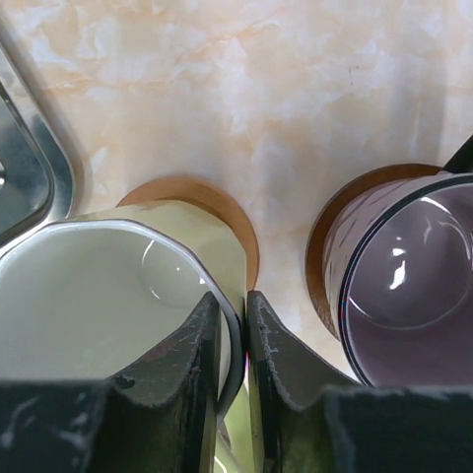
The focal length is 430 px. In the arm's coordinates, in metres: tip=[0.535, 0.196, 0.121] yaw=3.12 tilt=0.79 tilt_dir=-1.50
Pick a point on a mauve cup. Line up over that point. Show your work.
Mauve cup: at (467, 283)
Spot straight below the gripper: (250, 263)
Gap right in the image ~ 0.114 m
Gap up in the image ~ -0.008 m
Image right, in the arm's axes = (cos(yaw), sin(yaw)) = (cos(3.12), sin(3.12)) = (-1.000, 0.022)
Image up, in the arm's axes = (-sin(yaw), cos(yaw)) = (-0.022, -1.000)
Move = gap right * image right + gap up * image up = 0.114 * (-1.000, 0.022) + (-0.008) * (-0.022, -1.000) = (-0.114, 0.011) m
Goal = tip + move = (0.535, 0.196) + (-0.114, 0.011) = (0.421, 0.207) m
Distance to move = sqrt((-0.114)**2 + 0.011**2) = 0.115 m
Lined up before the move (within 0.02 m)? 0.115 >= 0.02, so no
